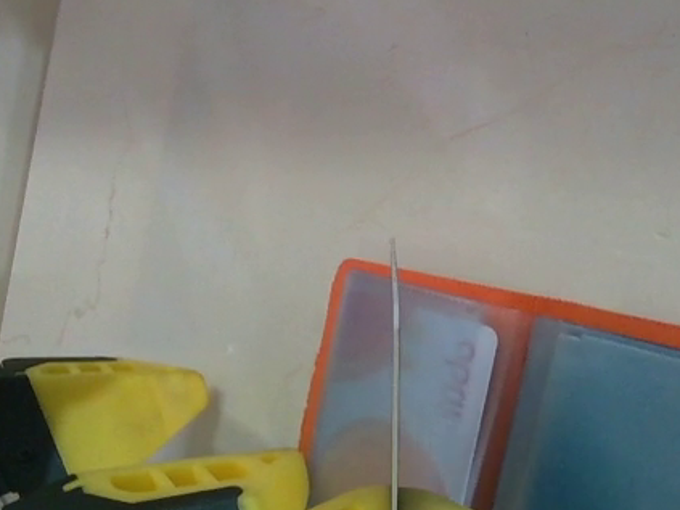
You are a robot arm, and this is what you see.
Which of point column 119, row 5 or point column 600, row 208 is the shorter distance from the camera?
Point column 600, row 208
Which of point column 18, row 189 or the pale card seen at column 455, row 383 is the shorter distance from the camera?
The pale card seen at column 455, row 383
